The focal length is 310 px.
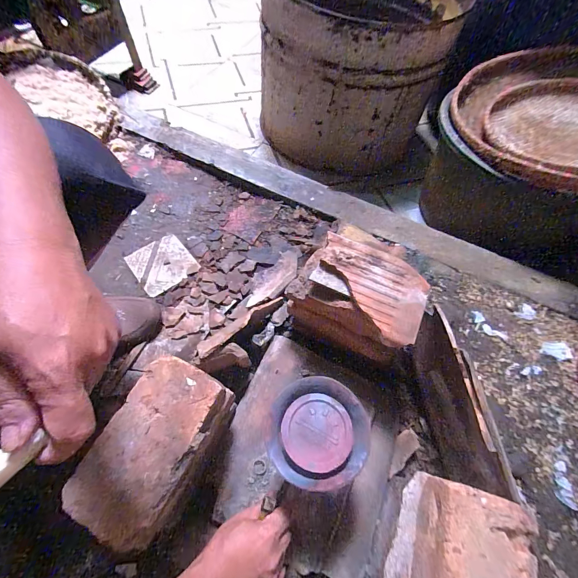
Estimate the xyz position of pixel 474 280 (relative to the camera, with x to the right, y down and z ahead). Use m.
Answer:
(0.413, -0.019, 0.698)

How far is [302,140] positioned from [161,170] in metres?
0.460

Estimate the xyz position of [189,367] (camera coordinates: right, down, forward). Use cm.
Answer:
(-12.8, 10.1, 40.4)

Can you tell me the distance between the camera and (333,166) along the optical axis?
3.545 ft

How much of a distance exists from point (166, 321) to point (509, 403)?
2.220 ft

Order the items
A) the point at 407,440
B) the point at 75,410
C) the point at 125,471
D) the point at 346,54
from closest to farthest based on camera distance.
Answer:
1. the point at 75,410
2. the point at 125,471
3. the point at 407,440
4. the point at 346,54

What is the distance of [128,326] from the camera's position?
0.620 meters

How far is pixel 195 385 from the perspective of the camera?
394mm

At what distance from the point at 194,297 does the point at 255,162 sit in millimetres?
403

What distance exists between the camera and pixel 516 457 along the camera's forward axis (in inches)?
20.56

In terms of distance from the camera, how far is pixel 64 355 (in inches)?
7.36

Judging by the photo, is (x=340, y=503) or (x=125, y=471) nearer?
(x=125, y=471)

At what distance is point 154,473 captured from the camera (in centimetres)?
35.4

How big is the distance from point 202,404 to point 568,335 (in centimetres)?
73.3

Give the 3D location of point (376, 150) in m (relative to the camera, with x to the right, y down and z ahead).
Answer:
(0.280, -0.446, 1.009)

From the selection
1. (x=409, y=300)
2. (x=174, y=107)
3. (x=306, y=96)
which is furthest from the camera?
(x=174, y=107)

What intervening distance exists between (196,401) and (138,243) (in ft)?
1.673

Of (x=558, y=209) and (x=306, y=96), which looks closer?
(x=558, y=209)

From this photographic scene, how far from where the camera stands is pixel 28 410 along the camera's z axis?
0.617 ft

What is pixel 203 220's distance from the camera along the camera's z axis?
805mm

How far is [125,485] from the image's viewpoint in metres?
0.347

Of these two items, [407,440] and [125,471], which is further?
[407,440]

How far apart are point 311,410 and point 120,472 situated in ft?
0.758
